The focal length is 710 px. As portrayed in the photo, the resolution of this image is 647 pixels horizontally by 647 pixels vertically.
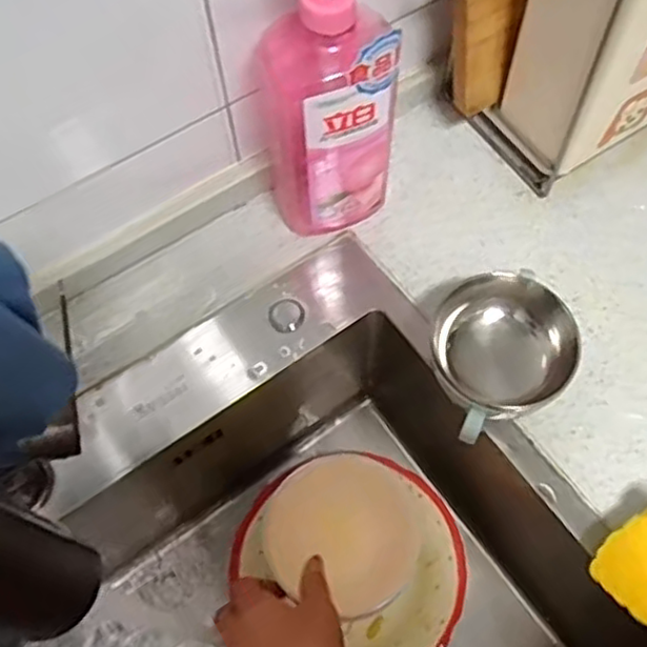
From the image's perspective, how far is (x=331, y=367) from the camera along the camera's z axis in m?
0.76

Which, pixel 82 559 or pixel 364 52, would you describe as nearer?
pixel 82 559

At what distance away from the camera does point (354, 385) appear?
76.1 centimetres

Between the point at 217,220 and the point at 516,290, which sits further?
the point at 217,220

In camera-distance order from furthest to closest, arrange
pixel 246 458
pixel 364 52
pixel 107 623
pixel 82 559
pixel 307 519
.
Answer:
pixel 246 458 → pixel 107 623 → pixel 307 519 → pixel 364 52 → pixel 82 559

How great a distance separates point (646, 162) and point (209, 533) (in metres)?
0.55

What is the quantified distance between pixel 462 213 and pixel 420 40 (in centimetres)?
16.8

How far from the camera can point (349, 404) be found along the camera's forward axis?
0.76 metres

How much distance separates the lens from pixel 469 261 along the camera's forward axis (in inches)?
23.95

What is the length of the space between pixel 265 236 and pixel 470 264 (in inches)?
7.15

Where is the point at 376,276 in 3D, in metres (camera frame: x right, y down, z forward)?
(0.047, -0.043, 0.635)

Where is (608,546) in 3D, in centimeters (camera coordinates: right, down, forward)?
(19.4, 15.1, 47.6)

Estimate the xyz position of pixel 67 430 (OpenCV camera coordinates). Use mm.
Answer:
(-164, 69, 472)

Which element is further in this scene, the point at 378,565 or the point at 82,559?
the point at 378,565

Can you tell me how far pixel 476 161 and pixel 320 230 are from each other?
0.17 m

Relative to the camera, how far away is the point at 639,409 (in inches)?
21.50

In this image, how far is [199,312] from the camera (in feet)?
1.98

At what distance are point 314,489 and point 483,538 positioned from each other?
0.20 meters

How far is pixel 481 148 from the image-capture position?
2.174ft

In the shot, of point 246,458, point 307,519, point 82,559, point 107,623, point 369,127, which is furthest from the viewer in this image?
point 246,458

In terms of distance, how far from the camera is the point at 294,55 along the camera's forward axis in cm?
49.7

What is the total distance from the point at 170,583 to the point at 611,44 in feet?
1.95

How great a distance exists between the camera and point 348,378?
760mm
